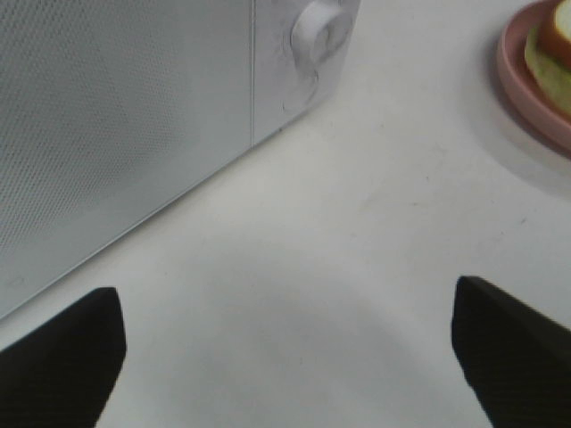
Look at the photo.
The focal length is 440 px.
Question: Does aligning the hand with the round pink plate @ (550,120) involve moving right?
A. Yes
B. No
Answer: A

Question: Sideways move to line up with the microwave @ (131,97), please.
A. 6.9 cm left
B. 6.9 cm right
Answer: A

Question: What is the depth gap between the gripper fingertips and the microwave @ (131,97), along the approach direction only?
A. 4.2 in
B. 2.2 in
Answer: A

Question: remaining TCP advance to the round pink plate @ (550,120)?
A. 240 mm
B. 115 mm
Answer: A

